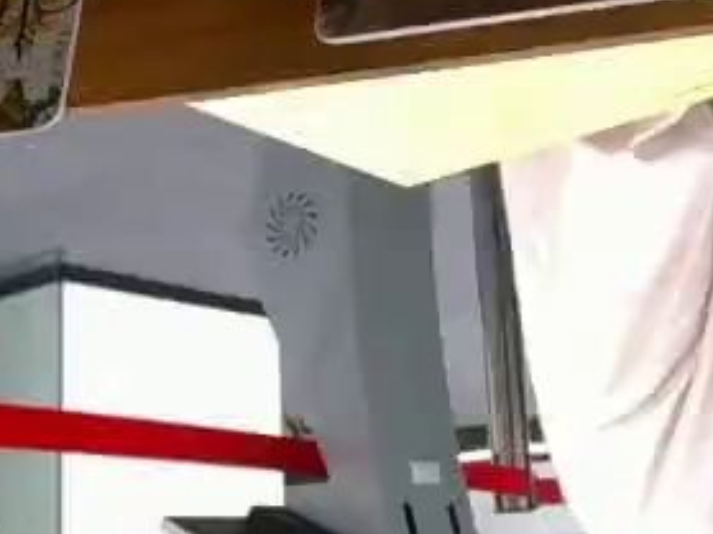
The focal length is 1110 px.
Q: Need depth of point [123, 14] from the camera. I need it in centimeters. Digits only.
A: 19.7
Q: how far away is point [691, 187] from the camera in this shot
I need it in centimeters. Digits only.
A: 61.0
Q: At what distance from the camera does point [709, 259] appear (centimeters)? Digits only.
A: 63.4
Q: Compared with point [691, 392], is point [269, 47] closer to the camera? Return a boolean.
A: true
